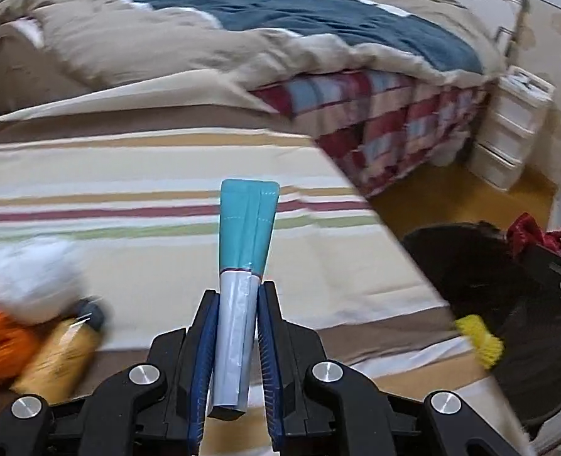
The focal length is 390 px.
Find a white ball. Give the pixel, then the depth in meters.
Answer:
(34, 282), 0.160 meters

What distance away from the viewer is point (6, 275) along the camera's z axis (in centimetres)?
15.6

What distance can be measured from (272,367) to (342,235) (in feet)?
0.722

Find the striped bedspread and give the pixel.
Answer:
(107, 184)

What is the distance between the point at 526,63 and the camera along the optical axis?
1.662 metres

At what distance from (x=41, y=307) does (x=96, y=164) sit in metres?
0.193

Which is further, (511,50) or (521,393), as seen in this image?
(511,50)

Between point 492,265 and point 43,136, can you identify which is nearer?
point 43,136

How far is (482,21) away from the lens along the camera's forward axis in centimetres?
168.1

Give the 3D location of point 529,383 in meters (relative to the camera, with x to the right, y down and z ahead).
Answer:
(0.293, 0.182, 0.352)

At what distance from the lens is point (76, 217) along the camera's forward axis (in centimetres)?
26.5

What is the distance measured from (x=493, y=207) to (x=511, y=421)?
1676 mm

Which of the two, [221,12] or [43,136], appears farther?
[221,12]

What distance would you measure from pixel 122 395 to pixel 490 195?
1950 millimetres

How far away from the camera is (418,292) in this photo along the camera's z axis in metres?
0.262

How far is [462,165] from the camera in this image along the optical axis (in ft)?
6.117

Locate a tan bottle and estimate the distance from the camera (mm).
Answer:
(59,357), 160 mm

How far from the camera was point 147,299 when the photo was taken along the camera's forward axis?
0.734 ft

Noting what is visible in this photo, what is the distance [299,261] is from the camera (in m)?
0.269

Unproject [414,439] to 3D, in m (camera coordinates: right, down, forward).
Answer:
(0.028, 0.043, 0.067)
